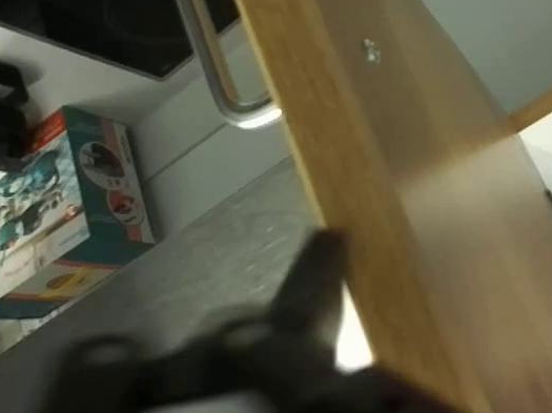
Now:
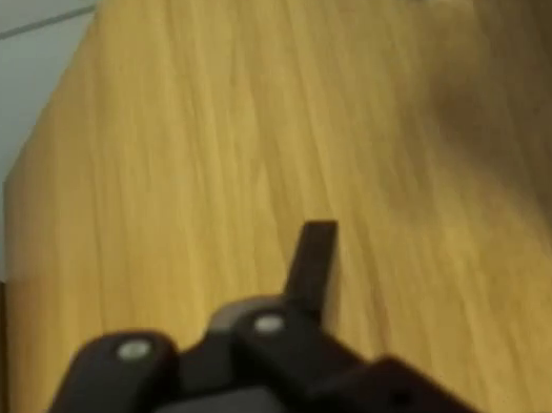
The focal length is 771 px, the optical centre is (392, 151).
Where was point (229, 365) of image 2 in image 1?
on the gripper
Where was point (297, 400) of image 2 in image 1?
on the gripper
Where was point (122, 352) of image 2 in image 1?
on the gripper
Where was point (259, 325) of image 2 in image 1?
on the gripper
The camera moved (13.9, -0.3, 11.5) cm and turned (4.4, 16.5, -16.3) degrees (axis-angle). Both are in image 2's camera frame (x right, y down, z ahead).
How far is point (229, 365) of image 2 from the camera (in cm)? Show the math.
Match in image 1: it moves with the camera, so can't triangulate
Estimated depth: about 11.3 cm
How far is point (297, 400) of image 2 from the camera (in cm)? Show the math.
Match in image 1: it moves with the camera, so can't triangulate
Estimated depth: about 9.8 cm
